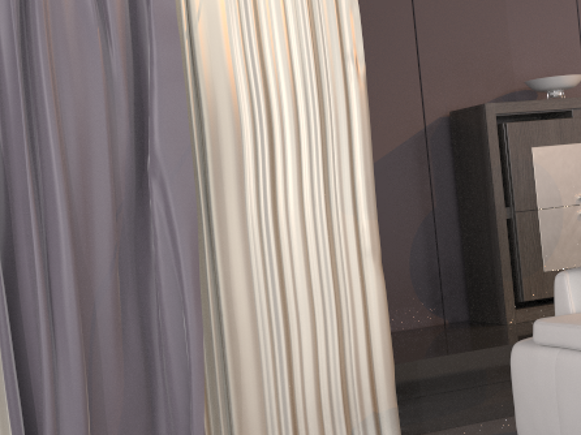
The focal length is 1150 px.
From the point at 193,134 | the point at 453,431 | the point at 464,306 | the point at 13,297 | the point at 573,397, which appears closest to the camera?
the point at 573,397

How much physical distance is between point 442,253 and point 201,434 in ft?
7.27

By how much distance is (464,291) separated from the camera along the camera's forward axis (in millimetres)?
5881

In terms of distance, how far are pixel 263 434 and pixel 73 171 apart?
120cm

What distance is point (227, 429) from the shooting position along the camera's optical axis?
4.23m

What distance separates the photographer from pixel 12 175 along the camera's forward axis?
3.86 m

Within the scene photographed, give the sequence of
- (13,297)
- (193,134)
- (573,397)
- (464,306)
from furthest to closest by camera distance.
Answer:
(464,306), (193,134), (13,297), (573,397)

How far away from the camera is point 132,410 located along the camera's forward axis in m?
4.01

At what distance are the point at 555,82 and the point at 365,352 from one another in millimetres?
2072

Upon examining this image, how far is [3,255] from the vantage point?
3.89 metres

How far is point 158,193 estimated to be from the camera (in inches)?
159

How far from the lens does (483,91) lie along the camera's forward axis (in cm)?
595

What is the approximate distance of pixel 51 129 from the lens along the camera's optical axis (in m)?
3.84

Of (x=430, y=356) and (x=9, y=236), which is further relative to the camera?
(x=430, y=356)

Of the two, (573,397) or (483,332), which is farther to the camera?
(483,332)

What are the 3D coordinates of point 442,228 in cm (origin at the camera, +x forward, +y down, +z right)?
(585, 6, 78)

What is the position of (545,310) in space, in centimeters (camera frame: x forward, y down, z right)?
(559, 46, 125)

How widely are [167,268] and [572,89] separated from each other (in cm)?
300

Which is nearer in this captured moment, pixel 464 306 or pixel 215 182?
pixel 215 182

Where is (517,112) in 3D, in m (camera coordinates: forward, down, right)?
(5.58, -0.51, 1.11)

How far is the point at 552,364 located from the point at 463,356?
1178 mm

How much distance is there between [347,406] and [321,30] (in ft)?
4.72

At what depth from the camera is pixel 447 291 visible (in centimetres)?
585
